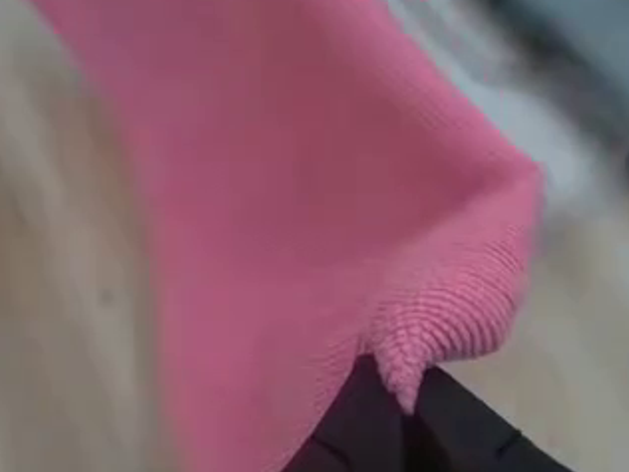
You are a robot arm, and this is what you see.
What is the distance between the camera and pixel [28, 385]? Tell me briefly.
The camera is separated from pixel [28, 385] by 8.4 inches.
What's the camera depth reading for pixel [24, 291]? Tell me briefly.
The camera sees pixel [24, 291] at a depth of 9.1 inches.
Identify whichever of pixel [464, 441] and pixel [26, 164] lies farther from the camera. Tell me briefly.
Looking at pixel [464, 441] and pixel [26, 164], the one further back is pixel [26, 164].
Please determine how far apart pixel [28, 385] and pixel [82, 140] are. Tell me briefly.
The straight-line distance between pixel [28, 385] and pixel [82, 140] is 4.4 inches.
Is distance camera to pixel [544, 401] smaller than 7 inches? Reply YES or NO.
NO.
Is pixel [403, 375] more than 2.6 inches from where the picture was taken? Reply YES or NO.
YES.
